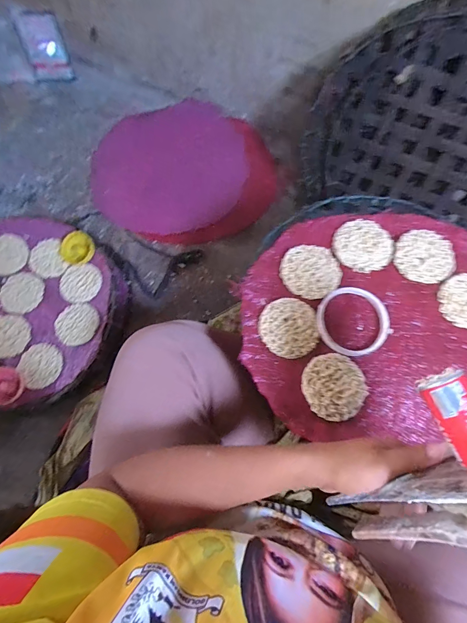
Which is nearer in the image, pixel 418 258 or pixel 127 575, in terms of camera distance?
pixel 127 575

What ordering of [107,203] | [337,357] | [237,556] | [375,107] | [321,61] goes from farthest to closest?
[107,203]
[321,61]
[375,107]
[337,357]
[237,556]

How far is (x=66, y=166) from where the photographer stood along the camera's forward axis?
0.741m

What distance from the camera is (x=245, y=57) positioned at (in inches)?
25.83

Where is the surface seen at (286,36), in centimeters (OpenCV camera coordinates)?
(9.5, -48.4, 59.6)

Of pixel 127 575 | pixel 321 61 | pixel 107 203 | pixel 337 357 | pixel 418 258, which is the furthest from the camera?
pixel 107 203

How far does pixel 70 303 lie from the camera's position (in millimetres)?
617

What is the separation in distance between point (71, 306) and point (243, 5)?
608 millimetres

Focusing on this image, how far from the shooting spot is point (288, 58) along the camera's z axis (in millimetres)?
621

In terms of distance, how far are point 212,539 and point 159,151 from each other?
73.9 cm

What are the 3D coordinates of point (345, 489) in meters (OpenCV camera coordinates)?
(0.095, 0.150, 0.271)

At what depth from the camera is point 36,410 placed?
1.850 ft

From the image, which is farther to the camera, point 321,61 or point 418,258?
point 321,61

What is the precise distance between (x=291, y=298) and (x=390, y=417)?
18.6 cm

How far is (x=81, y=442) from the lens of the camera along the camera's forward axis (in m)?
0.539

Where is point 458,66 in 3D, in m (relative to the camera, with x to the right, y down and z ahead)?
(0.326, -0.353, 0.481)

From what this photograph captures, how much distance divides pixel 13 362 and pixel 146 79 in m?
0.676

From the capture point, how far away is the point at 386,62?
0.510 m

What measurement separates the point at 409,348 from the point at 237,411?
9.15 inches

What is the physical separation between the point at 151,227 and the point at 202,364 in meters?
0.401

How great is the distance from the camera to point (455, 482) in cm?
21.5

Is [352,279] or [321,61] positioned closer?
[352,279]

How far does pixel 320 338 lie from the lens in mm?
411
